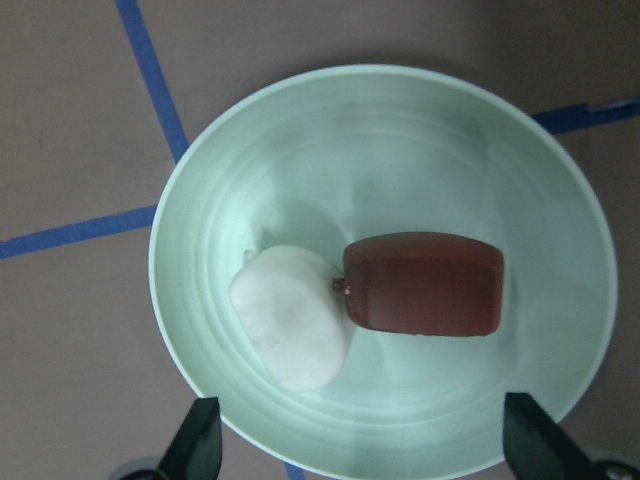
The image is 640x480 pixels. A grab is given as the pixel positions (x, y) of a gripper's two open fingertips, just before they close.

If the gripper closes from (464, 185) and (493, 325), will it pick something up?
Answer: No

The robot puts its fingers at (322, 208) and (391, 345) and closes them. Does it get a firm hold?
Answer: Yes

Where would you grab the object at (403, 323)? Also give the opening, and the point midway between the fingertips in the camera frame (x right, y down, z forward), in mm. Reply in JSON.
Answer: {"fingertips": [[348, 209], [382, 341]], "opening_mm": 66, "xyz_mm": [17, 18, 212]}

